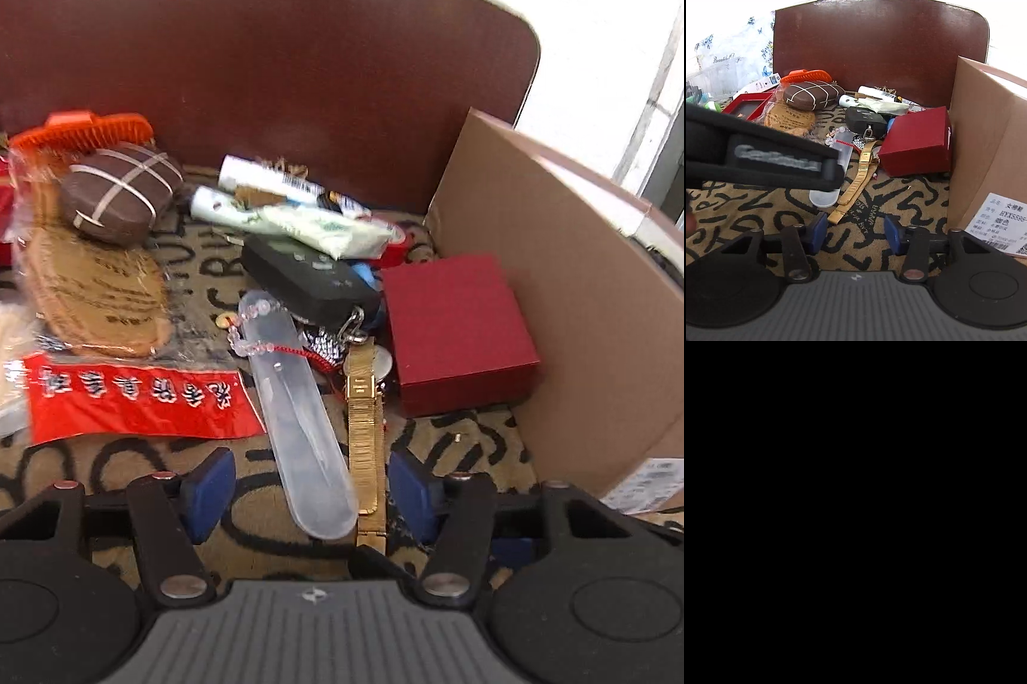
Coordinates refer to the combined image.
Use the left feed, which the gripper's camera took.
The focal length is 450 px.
Q: Find which of the spot at <87, 297> and the spot at <496, 307> lies farther from the camera.
A: the spot at <496, 307>
Q: Which is further into the scene, the spot at <312, 18> or the spot at <408, 320>?
A: the spot at <312, 18>
Q: closer one? the spot at <330, 517> / the spot at <175, 562>
A: the spot at <175, 562>
Q: Would you say the spot at <615, 606> sits under 1 inch away from the camera?
A: nope
